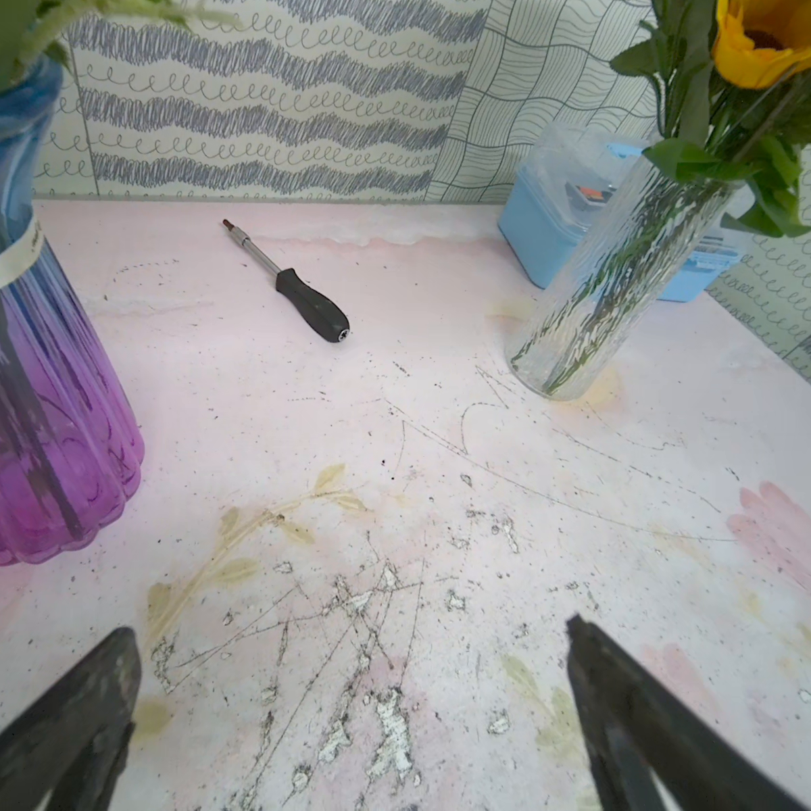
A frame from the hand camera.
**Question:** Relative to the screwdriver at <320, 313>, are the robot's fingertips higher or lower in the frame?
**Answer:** Lower.

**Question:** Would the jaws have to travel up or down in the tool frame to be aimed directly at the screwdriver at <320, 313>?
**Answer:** Down.

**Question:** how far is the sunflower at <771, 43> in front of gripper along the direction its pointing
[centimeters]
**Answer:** Roughly 23.0 centimeters.

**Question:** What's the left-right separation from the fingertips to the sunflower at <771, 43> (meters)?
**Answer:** 0.221 meters to the right.

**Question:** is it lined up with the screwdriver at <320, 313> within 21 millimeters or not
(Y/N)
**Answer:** N.

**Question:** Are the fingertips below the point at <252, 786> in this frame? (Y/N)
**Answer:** N.

